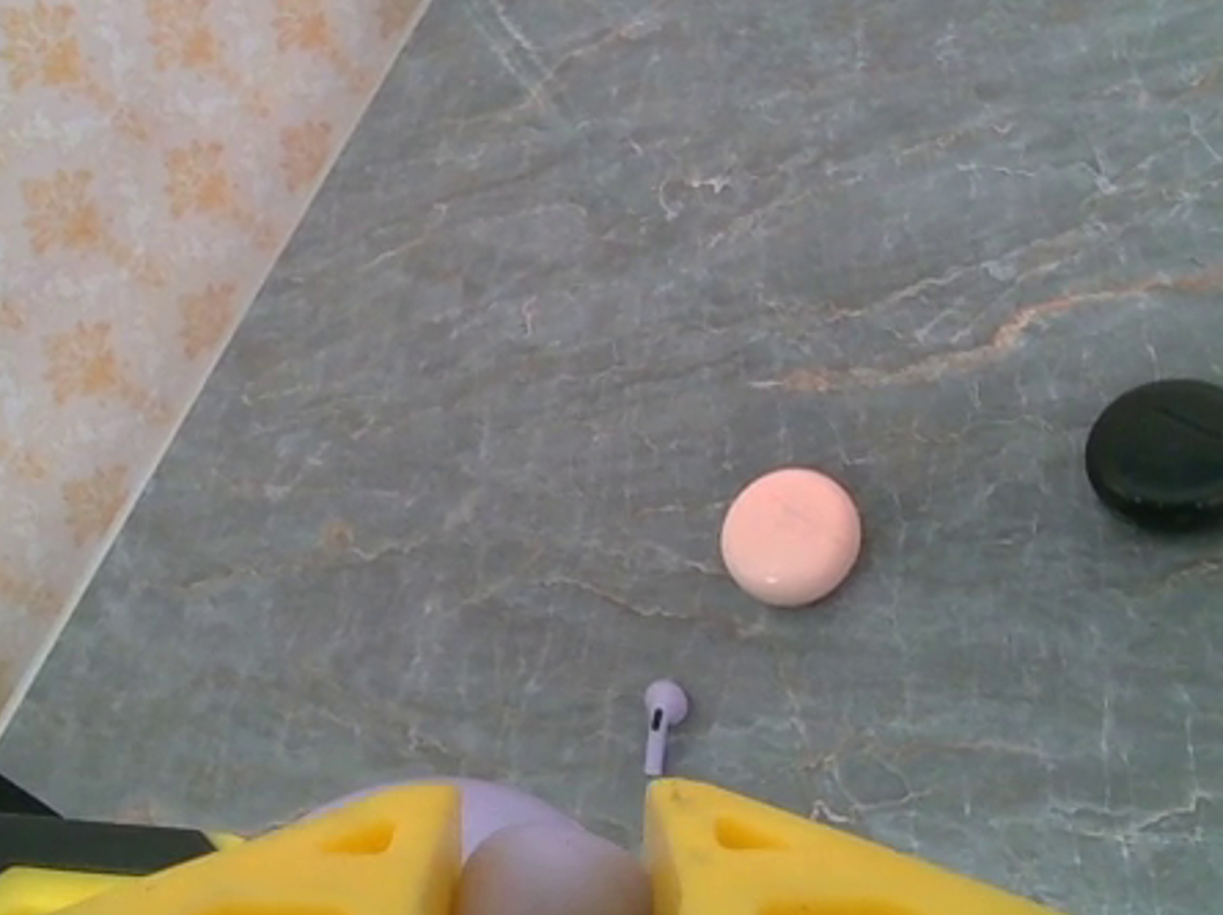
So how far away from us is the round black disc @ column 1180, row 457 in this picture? 315 mm
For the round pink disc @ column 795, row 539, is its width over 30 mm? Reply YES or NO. YES
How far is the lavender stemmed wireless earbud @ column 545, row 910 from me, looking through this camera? 85 mm
